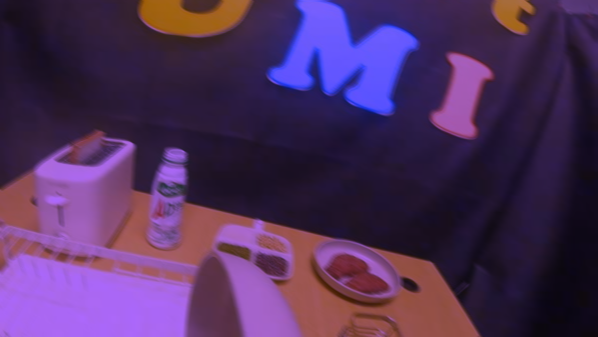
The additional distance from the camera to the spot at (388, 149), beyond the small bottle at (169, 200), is 0.392 m.
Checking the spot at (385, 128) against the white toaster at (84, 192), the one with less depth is the white toaster at (84, 192).
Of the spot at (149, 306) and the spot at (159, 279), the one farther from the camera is the spot at (159, 279).
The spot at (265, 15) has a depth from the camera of 0.733 m.
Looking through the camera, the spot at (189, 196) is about 0.801 m away.
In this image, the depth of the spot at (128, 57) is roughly 0.680 m.
